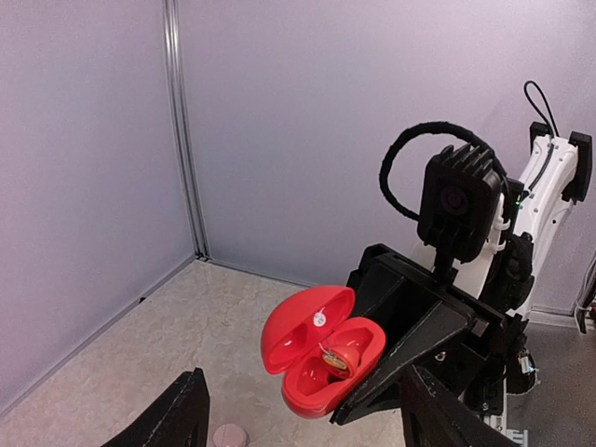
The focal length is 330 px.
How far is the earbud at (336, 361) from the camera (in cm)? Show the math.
True span ≈ 1.5 cm
Edges: (323, 361), (359, 362)
Span in pixels = √((359 − 323)² + (362 − 361)²) = 36 px
Depth = focal length × true span / span in pixels = 330 × 1.5 / 36 = 13.8 cm
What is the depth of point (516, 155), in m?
0.514
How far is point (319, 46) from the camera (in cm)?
58.7
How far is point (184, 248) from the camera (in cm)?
90.6
